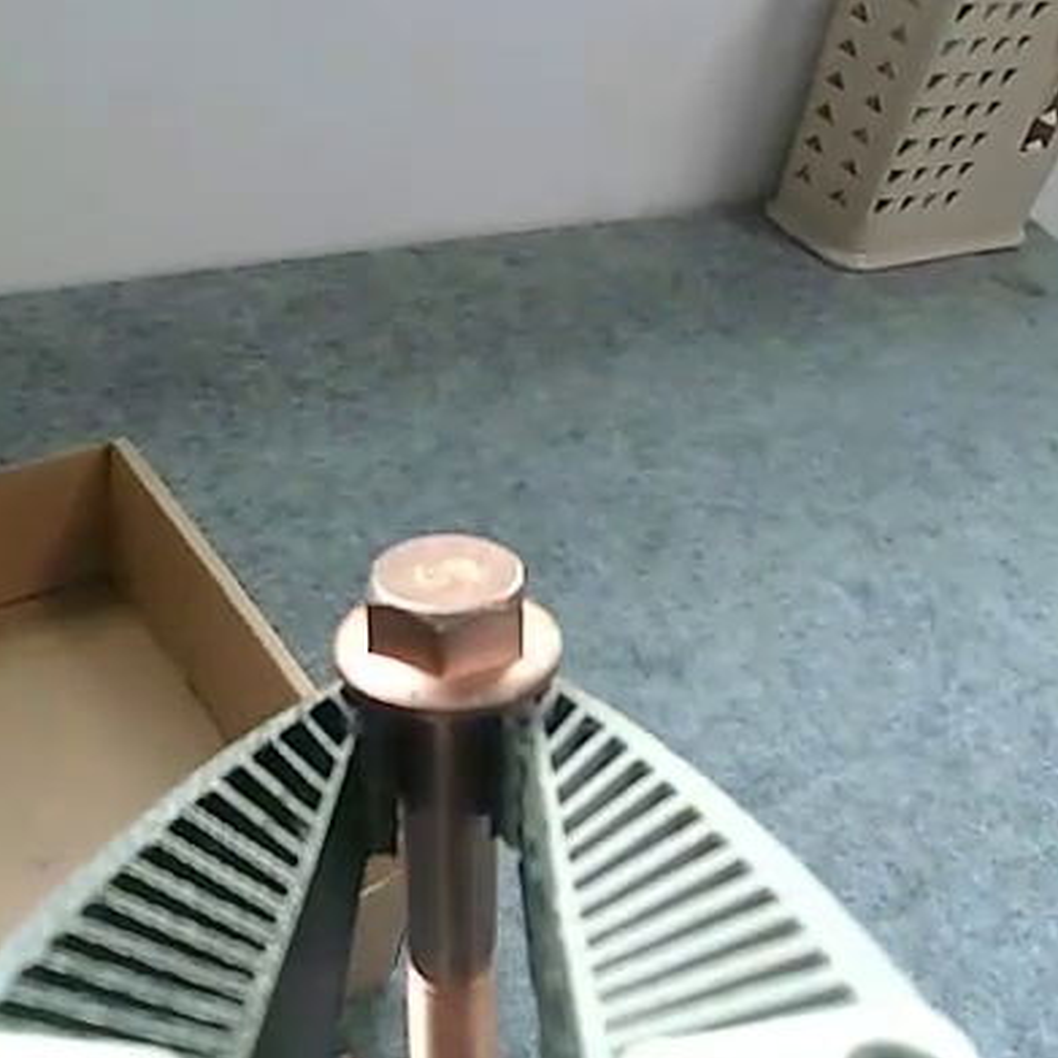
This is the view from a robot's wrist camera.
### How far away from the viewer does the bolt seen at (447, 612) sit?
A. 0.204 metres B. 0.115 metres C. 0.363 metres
B

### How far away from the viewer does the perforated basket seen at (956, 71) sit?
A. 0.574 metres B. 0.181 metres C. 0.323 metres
A

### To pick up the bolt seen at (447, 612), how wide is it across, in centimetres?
1.5 centimetres.

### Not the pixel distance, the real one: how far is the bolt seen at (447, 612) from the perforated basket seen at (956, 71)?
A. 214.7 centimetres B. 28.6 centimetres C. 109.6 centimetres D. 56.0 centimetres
D

